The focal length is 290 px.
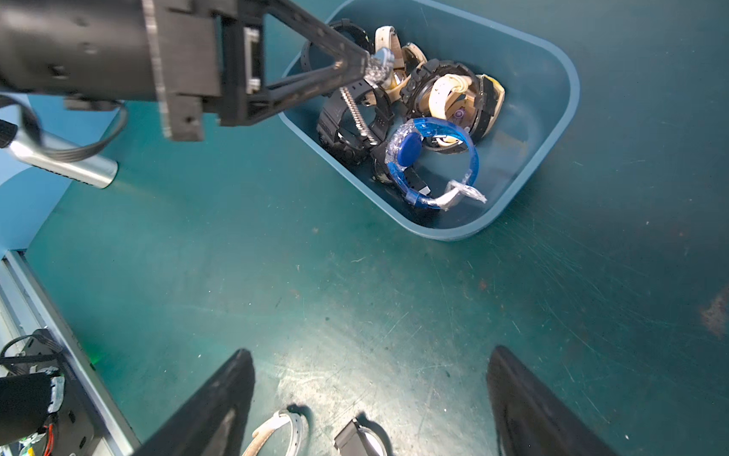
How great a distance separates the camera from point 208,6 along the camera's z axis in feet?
0.369

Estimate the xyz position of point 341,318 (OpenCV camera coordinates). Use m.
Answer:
(-0.022, 0.077, 0.270)

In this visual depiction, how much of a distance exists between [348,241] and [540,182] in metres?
0.178

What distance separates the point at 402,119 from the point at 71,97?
9.69 inches

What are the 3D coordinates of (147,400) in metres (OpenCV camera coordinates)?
(-0.234, 0.172, 0.317)

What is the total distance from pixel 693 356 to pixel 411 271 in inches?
7.30

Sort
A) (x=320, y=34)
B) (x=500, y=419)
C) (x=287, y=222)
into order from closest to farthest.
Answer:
(x=500, y=419) → (x=320, y=34) → (x=287, y=222)

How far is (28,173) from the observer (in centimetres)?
45.3

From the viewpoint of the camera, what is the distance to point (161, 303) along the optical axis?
34.9cm

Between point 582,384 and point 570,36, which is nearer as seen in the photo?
point 582,384

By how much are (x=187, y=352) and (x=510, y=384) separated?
13.29 inches

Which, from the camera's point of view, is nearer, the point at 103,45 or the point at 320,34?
the point at 103,45

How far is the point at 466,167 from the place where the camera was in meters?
0.266

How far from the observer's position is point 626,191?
0.729 ft

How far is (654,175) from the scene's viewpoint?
21.9cm

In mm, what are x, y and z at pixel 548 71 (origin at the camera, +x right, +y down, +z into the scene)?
(140, -111, 213)

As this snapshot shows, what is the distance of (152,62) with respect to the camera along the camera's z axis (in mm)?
118

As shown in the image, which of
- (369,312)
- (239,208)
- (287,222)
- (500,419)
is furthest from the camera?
(239,208)

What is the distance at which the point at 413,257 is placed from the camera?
0.863 feet

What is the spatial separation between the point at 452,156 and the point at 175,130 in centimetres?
22.6

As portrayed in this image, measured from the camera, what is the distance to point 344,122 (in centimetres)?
25.8

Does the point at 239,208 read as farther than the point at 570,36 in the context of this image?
Yes

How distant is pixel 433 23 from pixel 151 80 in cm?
25.0
